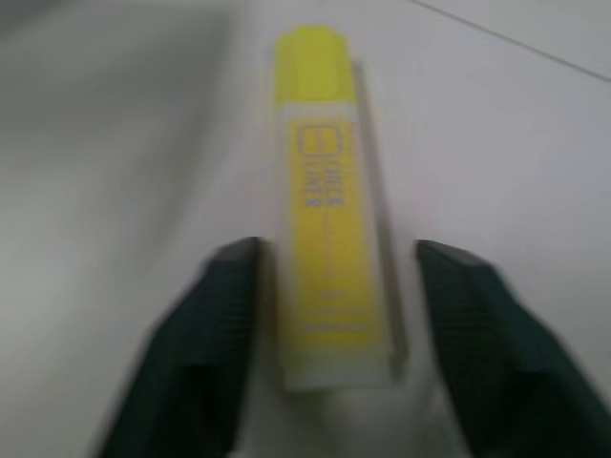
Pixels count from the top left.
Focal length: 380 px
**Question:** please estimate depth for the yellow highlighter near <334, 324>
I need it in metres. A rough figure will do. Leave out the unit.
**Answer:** 0.08

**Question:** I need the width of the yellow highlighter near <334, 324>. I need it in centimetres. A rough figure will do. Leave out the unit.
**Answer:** 2

